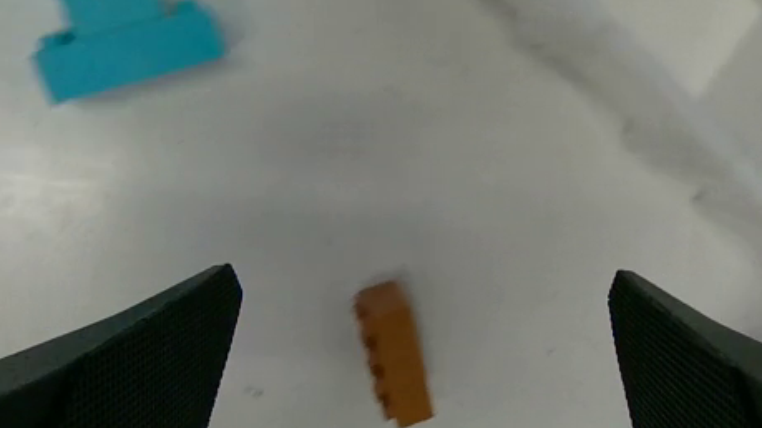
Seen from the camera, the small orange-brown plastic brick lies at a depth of 30.4cm.
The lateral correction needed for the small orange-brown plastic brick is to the left.
